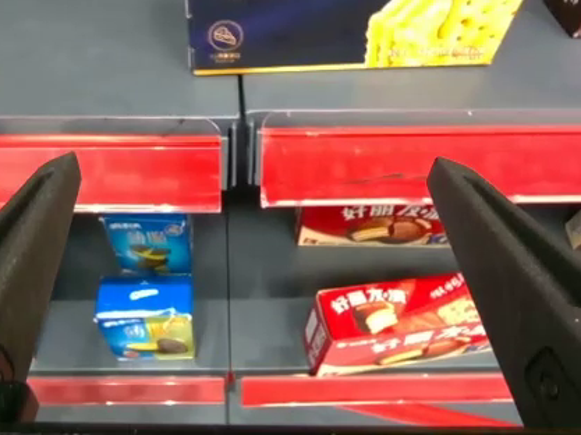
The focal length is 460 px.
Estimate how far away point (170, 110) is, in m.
0.220
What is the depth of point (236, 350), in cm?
55.7
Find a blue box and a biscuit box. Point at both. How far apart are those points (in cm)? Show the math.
Blue box: pixel (145, 304), depth ≈ 45.3 cm
Biscuit box: pixel (312, 2), depth ≈ 20.8 cm
Offset across the image ≈ 23.6 cm
Depth offset = 45.3 - 20.8 = 24.5 cm
Total distance = sqrt(offset across the image^2 + depth offset^2) = sqrt(23.6^2 + 24.5^2) = 34.0 cm
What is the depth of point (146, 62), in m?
0.247
